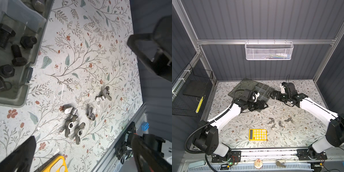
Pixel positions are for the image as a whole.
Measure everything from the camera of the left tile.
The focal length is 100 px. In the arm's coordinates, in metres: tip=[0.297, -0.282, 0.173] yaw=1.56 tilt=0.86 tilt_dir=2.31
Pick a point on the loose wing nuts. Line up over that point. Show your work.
Loose wing nuts: at (68, 126)
Going straight down, the gripper lands at: (36, 115)
Offset right in the picture ≈ 0.075 m
Offset up in the picture ≈ -0.035 m
Picture right, in the arm's axes = (cos(yaw), sin(yaw)) = (cos(1.56), sin(1.56)) = (0.011, 1.000)
Picture up, in the arm's axes = (-sin(yaw), cos(yaw)) = (-1.000, 0.011)
Move = offset right × picture right + offset up × picture up = 0.075 × (0.011, 1.000) + (-0.035) × (-1.000, 0.011) = (0.036, 0.075) m
Target = tip + move = (0.297, -0.282) + (0.036, 0.075) = (0.333, -0.207) m
Distance to move = √(0.036² + 0.075²) = 0.083 m
Already lined up (within 0.02 m)? 0.083 ≥ 0.02, so no
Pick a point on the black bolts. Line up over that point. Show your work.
Black bolts: at (5, 37)
Going straight down, the gripper lands at: (36, 115)
Offset right in the picture ≈ -0.060 m
Offset up in the picture ≈ 0.136 m
Picture right, in the arm's axes = (cos(yaw), sin(yaw)) = (cos(1.56), sin(1.56)) = (0.011, 1.000)
Picture up, in the arm's axes = (-sin(yaw), cos(yaw)) = (-1.000, 0.011)
Move = offset right × picture right + offset up × picture up = -0.060 × (0.011, 1.000) + 0.136 × (-1.000, 0.011) = (-0.137, -0.059) m
Target = tip + move = (0.297, -0.282) + (-0.137, -0.059) = (0.160, -0.341) m
Distance to move = √((-0.137)² + (-0.059)²) = 0.149 m
Already lined up (within 0.02 m)? 0.149 ≥ 0.02, so no
